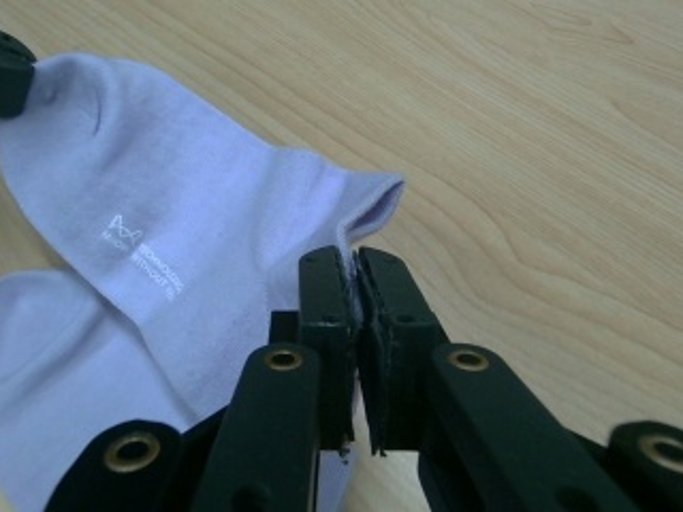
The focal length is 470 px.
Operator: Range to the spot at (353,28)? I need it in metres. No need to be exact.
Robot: About 0.28 metres
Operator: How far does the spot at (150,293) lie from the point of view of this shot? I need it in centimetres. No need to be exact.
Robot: About 16 centimetres
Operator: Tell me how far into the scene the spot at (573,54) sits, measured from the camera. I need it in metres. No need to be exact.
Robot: About 0.26 metres
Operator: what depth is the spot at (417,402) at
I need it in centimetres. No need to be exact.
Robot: About 7 centimetres
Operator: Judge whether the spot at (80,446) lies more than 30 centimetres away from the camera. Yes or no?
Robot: No
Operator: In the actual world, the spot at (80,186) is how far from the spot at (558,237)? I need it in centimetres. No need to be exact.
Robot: About 19 centimetres
